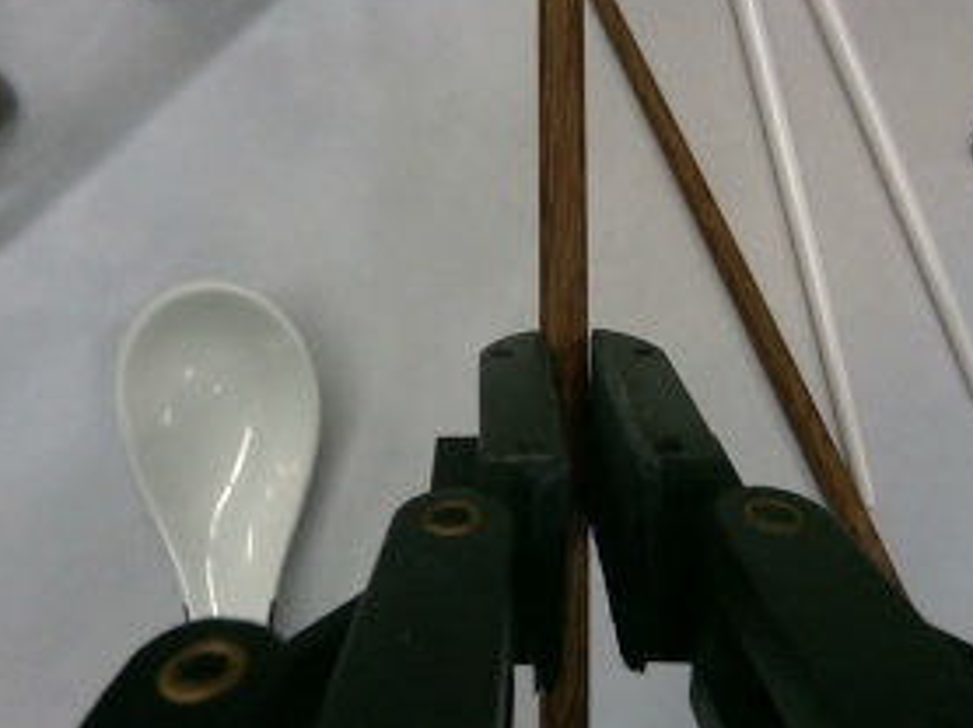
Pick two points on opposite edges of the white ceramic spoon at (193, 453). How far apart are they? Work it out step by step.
True size ≈ 4.0 cm
Endpoints: (127, 453), (316, 453)
Size in pixels = 316 - 127 = 189 px
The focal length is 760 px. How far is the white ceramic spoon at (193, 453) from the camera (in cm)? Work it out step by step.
Distance = focal length * true size / size in pixels = 760 * 4.0 / 189 = 16.1 cm
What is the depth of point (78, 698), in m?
0.162
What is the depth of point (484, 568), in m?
0.062
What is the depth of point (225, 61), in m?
0.191
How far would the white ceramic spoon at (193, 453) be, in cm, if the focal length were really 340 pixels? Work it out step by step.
Distance = focal length * true size / size in pixels = 340 * 4.0 / 189 = 7.2 cm
